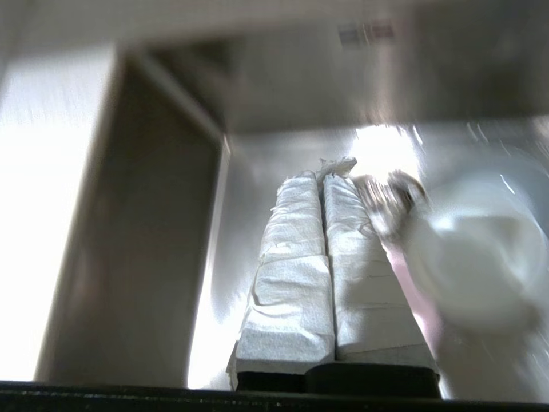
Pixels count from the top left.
deeper of the point at 512,211 and the point at 365,107: the point at 365,107
range to the whitish bowl at 480,251: 358mm
extra depth of the point at 197,371 over the point at 15,107: 62mm
the point at 521,214 camera distance: 336mm
